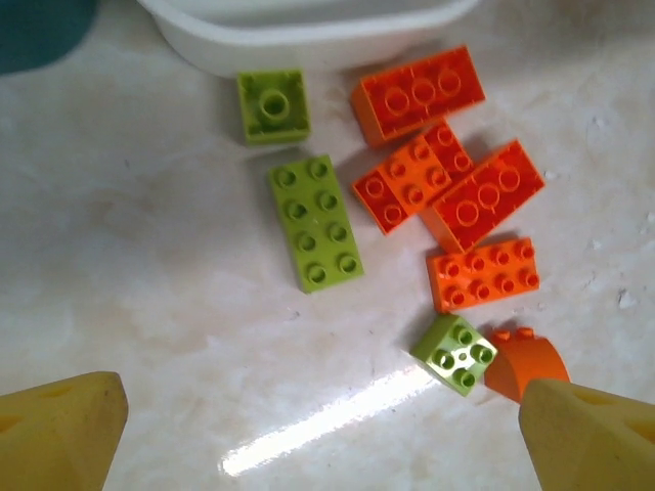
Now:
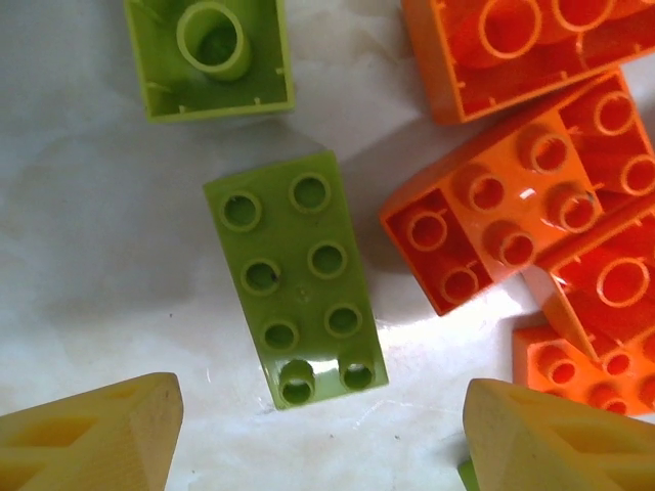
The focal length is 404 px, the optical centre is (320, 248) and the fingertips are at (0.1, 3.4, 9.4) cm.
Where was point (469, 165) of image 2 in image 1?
[389, 158]
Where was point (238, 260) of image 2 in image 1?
[287, 202]
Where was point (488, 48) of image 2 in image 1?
[390, 110]
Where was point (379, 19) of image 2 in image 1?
[340, 103]
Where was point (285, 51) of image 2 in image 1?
[307, 109]
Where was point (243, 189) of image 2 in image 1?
[289, 168]
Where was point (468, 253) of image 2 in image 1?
[394, 200]
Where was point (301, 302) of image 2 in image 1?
[317, 224]
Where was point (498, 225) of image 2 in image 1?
[406, 185]
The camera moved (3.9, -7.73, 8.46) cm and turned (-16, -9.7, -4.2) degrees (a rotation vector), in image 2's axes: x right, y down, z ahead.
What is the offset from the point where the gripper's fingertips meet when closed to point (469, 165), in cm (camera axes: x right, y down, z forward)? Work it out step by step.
In image 1: (389, 158)
Lens distortion: small
Without the rotation = (389, 158) rotated by (16, 9.7, 4.2) degrees = (487, 29)
Parallax in y = 29 − 165 = -136 px
Pixels from centre = 29 − 248 = -219 px
Depth = (focal length × move down − pixels from centre × move ahead) ÷ parallax = (404 × (-7.73) − (-219) × 8.46) ÷ (-136) = (-3122.92 − (-1852.74)) ÷ (-136) = -1270.18 ÷ (-136) = 9.3 cm
Right of the camera = (x − centre x) × depth ÷ focal length = (469 − 320) × 9.3 ÷ 404 = 3.4 cm
Down from the camera = (y − centre y) × depth ÷ focal length = (165 − 248) × 9.3 ÷ 404 = -1.9 cm
Offset = (right, down, depth) − fingertips = (3.4, -1.9, 9.3) − (0.1, 3.4, 9.4) = (3.3, -5.3, -0.1) cm
Between the fingers? no
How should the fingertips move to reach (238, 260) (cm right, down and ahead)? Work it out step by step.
In image 1: (287, 202)
Lens distortion: small
Without the rotation = (287, 202) rotated by (16, 9.7, 4.2) degrees = (364, 80)
Parallax in y = 80 − 260 = -180 px
Pixels from centre = 80 − 248 = -168 px
Depth = (focal length × move down − pixels from centre × move ahead) ÷ parallax = (404 × (-7.73) − (-168) × 8.46) ÷ (-180) = (-3122.92 − (-1421.28)) ÷ (-180) = -1701.64 ÷ (-180) = 9.5 cm
Right of the camera = (x − centre x) × depth ÷ focal length = (238 − 320) × 9.5 ÷ 404 = -1.9 cm
Down from the camera = (y − centre y) × depth ÷ focal length = (260 − 248) × 9.5 ÷ 404 = 0.3 cm
Offset = (right, down, depth) − fingertips = (-1.9, 0.3, 9.5) − (0.1, 3.4, 9.4) = (-2.0, -3.1, 0.1) cm
Between the fingers? no
